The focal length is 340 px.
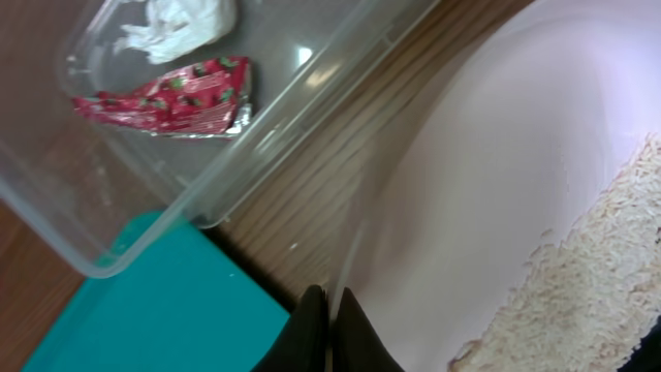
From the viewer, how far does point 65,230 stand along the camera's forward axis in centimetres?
18.2

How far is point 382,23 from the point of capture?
0.222 metres

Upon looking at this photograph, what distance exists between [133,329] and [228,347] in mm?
96

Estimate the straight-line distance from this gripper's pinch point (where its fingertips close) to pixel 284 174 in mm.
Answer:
171

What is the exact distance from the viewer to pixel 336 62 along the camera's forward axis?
232 millimetres

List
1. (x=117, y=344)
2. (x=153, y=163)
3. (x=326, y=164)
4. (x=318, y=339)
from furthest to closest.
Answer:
1. (x=117, y=344)
2. (x=153, y=163)
3. (x=326, y=164)
4. (x=318, y=339)

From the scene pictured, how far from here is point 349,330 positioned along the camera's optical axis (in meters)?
0.068

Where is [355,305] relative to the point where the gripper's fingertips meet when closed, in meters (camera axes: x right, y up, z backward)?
(0.007, 0.006, 0.014)

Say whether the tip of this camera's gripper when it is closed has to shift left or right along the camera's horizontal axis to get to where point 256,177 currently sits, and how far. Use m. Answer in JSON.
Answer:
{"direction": "left", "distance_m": 0.055}

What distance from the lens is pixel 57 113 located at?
0.256 metres

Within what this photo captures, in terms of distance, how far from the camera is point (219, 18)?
214mm

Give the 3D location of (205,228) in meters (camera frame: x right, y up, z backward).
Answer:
(-0.101, -0.036, -0.275)

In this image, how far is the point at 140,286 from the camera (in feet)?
0.978

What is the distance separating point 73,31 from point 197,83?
11.5 centimetres

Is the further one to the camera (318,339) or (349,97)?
(349,97)

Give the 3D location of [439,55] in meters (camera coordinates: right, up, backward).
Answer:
(0.074, 0.086, -0.222)

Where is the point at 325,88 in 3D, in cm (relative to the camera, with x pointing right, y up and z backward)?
(-0.1, 6.8, -23.7)

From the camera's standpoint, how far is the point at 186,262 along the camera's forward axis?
28.4cm

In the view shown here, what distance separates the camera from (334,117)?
242 millimetres

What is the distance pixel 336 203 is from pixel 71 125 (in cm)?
21.5

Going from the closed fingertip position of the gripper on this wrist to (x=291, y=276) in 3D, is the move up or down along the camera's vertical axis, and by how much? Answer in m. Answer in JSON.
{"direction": "down", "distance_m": 0.039}

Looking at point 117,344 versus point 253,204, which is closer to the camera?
point 253,204

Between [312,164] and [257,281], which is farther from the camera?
[257,281]

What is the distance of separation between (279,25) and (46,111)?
0.621 ft

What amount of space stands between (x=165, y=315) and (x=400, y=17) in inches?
12.14

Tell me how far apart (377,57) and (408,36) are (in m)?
0.024

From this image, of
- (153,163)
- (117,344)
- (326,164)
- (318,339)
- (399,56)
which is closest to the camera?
(318,339)
